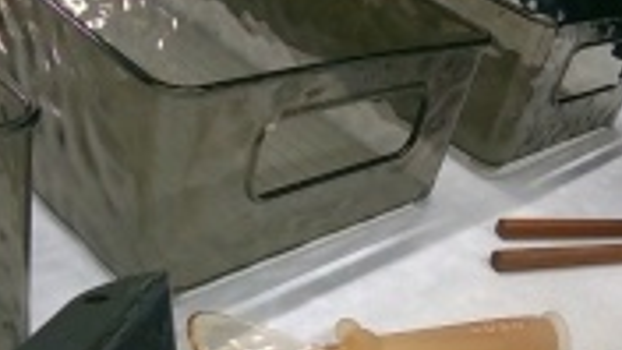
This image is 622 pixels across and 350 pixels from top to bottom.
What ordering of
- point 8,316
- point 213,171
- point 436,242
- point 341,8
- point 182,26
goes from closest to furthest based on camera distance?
point 8,316 < point 213,171 < point 436,242 < point 341,8 < point 182,26

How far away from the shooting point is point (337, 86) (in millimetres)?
249

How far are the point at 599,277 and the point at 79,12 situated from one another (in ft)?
0.951

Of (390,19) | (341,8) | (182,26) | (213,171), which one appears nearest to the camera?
(213,171)

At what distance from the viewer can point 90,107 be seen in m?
0.236

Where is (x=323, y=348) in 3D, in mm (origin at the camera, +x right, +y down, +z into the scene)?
(4, 55, 239)

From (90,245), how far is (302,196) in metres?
0.072

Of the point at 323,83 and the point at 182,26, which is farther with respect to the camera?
the point at 182,26

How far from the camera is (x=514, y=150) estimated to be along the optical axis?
0.369 metres

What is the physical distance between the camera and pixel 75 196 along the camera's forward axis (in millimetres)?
257

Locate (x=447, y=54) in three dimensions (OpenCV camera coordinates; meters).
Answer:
(0.050, -0.044, 0.283)

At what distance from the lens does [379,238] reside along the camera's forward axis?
1.004ft

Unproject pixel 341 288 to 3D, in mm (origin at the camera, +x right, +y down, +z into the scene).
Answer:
(11, 41, 275)

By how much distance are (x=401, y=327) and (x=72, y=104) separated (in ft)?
0.418

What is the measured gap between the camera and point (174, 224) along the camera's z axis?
235 mm

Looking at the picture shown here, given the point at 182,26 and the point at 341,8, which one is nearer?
the point at 341,8

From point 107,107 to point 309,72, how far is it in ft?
0.192

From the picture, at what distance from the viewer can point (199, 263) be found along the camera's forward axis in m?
0.251

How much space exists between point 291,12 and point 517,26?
0.368ft

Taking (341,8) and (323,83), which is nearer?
(323,83)

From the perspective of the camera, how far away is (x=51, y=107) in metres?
0.253

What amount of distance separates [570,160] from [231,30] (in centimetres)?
19.5

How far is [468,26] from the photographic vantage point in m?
0.308
